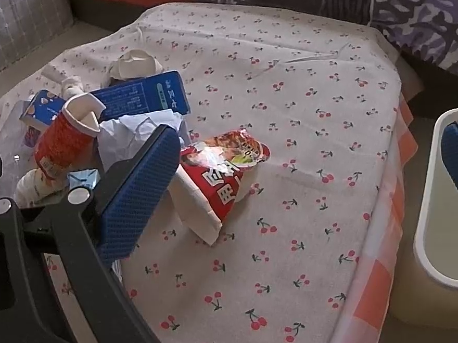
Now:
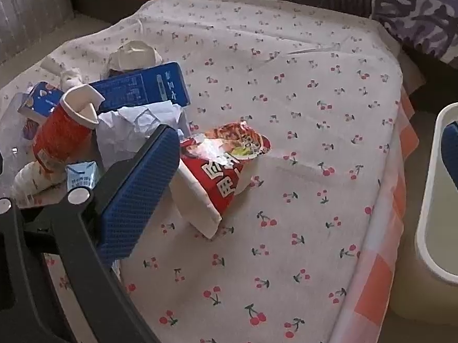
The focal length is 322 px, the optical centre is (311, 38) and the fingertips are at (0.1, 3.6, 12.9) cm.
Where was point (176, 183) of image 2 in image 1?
[177, 190]
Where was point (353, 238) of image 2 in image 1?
[352, 244]
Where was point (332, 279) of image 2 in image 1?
[331, 284]
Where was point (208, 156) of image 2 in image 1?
[208, 163]
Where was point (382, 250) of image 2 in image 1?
[380, 255]
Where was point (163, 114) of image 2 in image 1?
[164, 122]
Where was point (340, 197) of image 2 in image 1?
[339, 203]
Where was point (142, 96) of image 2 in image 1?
[143, 105]
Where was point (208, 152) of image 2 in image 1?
[209, 160]
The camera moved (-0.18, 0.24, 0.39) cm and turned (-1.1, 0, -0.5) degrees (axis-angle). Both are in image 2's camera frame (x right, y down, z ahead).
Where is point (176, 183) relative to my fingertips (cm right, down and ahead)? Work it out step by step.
Same point in image 1: (177, 190)
Lens distortion: too large to triangulate
Depth ≈ 19.5 cm
Right of the camera ≈ -9.4 cm
Down from the camera ≈ 10.2 cm
Offset = (right, down, depth) - fingertips = (-9.4, 10.2, 19.5) - (0.1, 3.6, 12.9) = (-9.5, 6.6, 6.6) cm
Between the fingers? no
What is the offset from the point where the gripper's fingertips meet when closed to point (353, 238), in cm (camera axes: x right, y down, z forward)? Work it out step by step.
Same point in image 1: (352, 244)
Lens distortion: too large to triangulate
Depth ≈ 21.5 cm
Right of the camera ≈ 3.3 cm
Down from the camera ≈ 15.7 cm
Offset = (right, down, depth) - fingertips = (3.3, 15.7, 21.5) - (0.1, 3.6, 12.9) = (3.2, 12.1, 8.6) cm
Between the fingers? no
